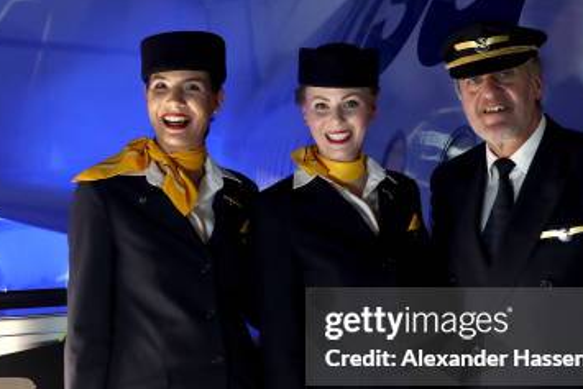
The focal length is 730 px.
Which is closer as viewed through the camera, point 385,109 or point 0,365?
point 0,365

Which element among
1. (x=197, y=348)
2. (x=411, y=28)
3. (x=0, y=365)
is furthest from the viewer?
(x=411, y=28)

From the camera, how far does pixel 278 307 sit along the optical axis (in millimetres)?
1707

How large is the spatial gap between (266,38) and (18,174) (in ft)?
3.38

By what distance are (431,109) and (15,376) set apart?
1821mm

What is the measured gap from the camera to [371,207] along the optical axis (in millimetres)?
1873

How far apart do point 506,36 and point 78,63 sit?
143 cm

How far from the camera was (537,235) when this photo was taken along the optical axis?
173 centimetres

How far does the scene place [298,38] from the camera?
9.13ft

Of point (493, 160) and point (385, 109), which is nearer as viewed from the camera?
point (493, 160)

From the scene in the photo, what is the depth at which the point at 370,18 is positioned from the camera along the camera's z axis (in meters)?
2.87

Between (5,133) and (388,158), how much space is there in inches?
56.4

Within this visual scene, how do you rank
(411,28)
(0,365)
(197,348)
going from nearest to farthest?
(197,348), (0,365), (411,28)

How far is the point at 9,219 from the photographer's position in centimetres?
246

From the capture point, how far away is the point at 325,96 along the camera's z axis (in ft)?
6.10

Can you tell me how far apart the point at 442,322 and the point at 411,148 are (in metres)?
1.16

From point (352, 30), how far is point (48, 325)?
5.12ft

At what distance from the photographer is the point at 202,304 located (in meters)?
1.67

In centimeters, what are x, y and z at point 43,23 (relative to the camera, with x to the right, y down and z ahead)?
(-85, -59, 247)

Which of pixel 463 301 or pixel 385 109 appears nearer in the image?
pixel 463 301

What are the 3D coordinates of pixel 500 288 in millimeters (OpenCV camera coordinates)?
(483, 220, 1762)

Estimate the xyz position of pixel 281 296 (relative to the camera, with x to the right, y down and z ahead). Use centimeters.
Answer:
(-2, 24, 171)

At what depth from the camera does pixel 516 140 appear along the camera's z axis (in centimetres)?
184
